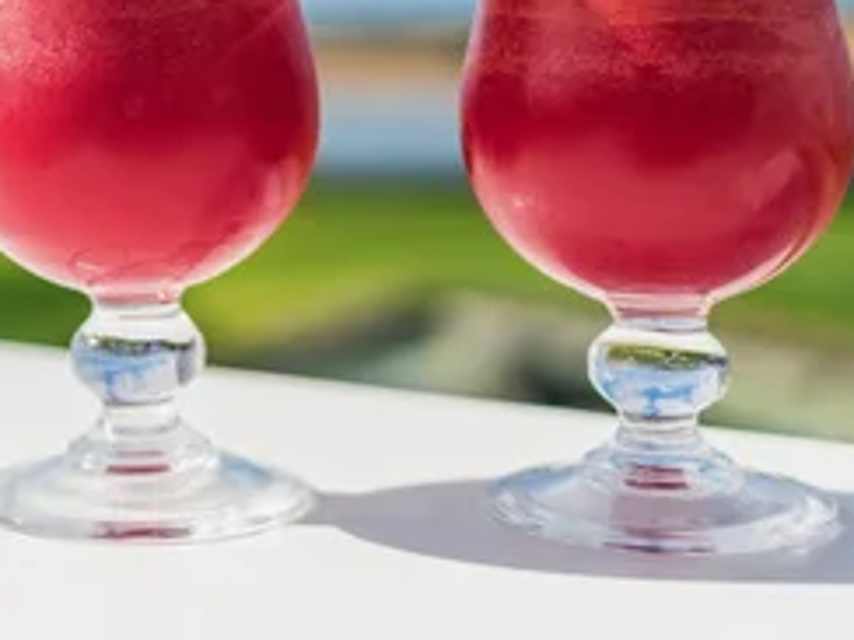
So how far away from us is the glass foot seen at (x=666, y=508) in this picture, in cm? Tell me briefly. Somewhere near 67.3 centimeters.
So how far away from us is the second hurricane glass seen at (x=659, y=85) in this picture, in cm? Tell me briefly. Somewhere near 66.3 centimeters.
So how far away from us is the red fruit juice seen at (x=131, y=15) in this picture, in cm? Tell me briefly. Somewhere near 68.3 centimeters.
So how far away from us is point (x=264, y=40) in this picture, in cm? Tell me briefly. Somewhere near 69.0 centimeters.
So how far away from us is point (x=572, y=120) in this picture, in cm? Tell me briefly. Somewhere near 66.7 centimeters.
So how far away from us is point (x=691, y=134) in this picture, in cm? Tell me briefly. Somewhere near 66.0 centimeters.
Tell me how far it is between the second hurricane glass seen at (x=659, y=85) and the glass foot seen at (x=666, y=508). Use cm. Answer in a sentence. It comes to 8.8 centimeters.
